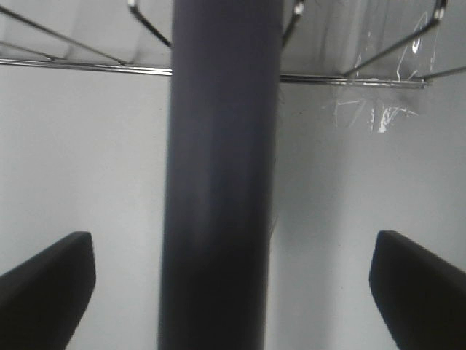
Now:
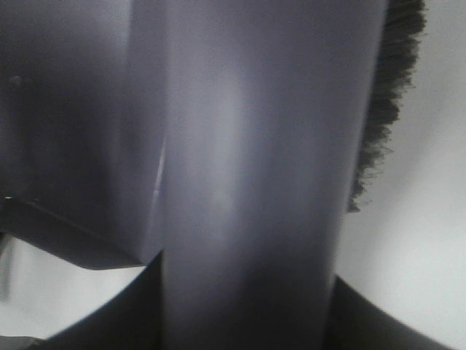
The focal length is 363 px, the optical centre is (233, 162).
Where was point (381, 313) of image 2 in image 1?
on the gripper
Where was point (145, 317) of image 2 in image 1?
on the gripper
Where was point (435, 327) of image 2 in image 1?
out of view
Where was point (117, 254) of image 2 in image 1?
out of view
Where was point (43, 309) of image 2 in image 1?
out of view
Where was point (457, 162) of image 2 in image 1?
out of view
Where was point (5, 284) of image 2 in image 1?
out of view
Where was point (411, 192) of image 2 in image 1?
out of view
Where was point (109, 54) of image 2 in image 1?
out of view
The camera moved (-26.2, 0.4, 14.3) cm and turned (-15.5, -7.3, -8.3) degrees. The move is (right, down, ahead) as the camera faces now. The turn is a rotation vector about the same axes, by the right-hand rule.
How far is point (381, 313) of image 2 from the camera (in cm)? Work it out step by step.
In image 1: it moves with the camera, so can't triangulate
Depth by eye ≈ 7.3 cm
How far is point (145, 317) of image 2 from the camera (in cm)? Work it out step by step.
In image 1: it moves with the camera, so can't triangulate
Depth by eye ≈ 7.1 cm
